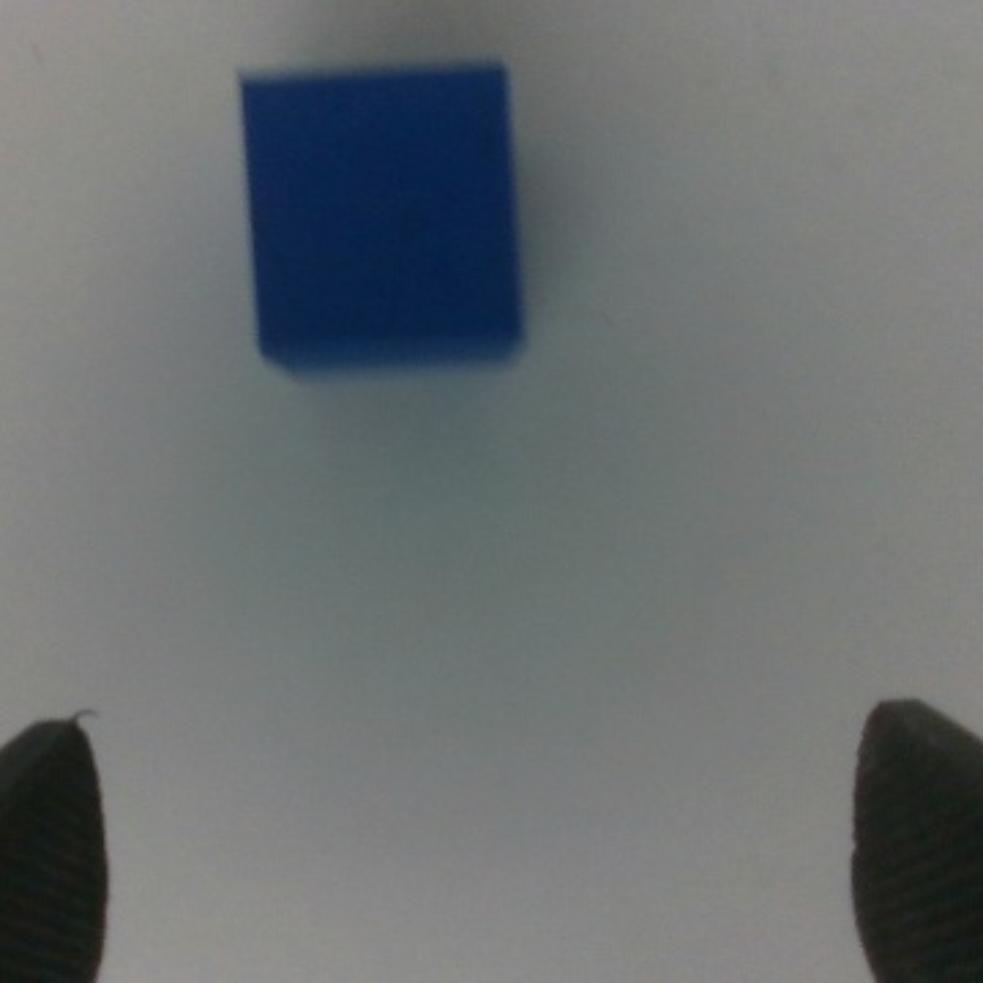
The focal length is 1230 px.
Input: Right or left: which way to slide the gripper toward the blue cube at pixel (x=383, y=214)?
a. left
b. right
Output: a. left
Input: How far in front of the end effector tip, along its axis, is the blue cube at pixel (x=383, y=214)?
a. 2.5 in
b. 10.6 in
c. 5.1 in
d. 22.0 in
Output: c. 5.1 in
